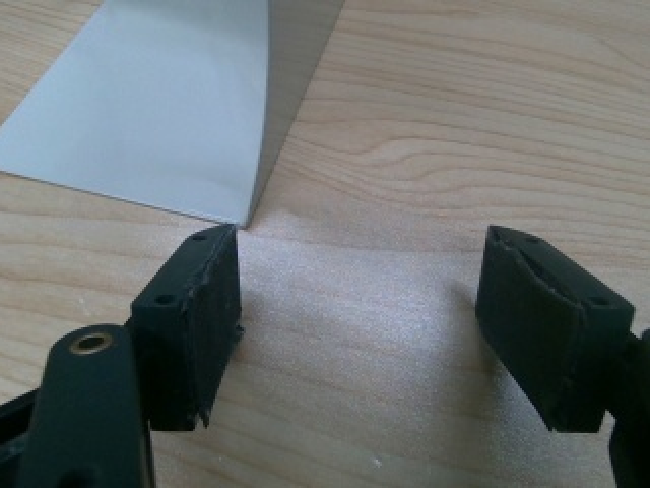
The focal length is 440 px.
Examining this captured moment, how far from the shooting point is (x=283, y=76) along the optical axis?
0.404ft

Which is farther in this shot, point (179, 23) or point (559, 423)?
point (179, 23)

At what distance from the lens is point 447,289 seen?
111mm

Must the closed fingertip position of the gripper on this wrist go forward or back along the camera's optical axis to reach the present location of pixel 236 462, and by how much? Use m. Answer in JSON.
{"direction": "back", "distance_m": 0.021}

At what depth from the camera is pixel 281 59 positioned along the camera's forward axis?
4.42 inches

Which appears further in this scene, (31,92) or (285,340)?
(31,92)

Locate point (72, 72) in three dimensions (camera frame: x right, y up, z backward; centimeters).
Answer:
(-8.5, 5.8, -14.8)

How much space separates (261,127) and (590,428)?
0.330 ft

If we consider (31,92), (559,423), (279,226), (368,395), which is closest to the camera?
(559,423)

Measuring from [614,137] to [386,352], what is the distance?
101 mm

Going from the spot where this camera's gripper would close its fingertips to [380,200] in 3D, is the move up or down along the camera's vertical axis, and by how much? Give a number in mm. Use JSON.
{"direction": "up", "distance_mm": 19}

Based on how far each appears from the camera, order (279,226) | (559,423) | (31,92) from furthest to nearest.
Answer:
(31,92), (279,226), (559,423)

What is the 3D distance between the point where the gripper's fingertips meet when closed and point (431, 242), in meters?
0.021

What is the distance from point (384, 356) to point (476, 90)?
3.75 inches

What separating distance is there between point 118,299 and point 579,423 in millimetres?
100

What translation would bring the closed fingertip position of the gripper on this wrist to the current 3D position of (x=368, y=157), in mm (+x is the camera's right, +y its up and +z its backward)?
(4, 32, -19)

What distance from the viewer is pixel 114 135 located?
134 mm

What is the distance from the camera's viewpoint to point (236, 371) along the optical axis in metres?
0.101

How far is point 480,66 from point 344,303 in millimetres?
100

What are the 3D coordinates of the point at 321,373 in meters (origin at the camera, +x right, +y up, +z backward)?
(-0.001, -0.029, -0.101)

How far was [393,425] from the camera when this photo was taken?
9.5 centimetres

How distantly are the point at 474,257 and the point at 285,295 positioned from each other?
50 millimetres

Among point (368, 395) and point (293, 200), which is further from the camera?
point (293, 200)

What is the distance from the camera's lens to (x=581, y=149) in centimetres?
13.4

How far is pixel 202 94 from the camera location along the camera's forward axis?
0.142m

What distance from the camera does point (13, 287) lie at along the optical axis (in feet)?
0.361

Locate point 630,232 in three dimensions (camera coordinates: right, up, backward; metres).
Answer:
(0.083, 0.003, -0.120)
